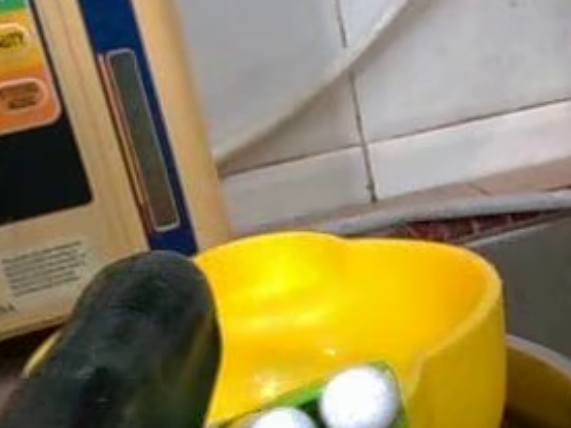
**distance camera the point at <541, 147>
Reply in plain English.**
The depth of the point at <541, 147> is 20.5 inches.

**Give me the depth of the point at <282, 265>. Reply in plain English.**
The estimated depth of the point at <282, 265> from the camera is 9.6 inches.

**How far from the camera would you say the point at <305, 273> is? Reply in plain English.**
The distance between the lens and the point at <305, 273> is 9.5 inches.

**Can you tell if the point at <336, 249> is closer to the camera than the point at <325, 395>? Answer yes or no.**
no

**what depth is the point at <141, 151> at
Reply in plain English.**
The range from the camera to the point at <141, 151> is 12.8 inches.

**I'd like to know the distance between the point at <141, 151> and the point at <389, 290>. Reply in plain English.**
The segment joining the point at <141, 151> and the point at <389, 290> has a length of 5.3 inches.

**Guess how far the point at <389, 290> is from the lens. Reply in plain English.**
Seen from the camera, the point at <389, 290> lies at a depth of 9.0 inches.

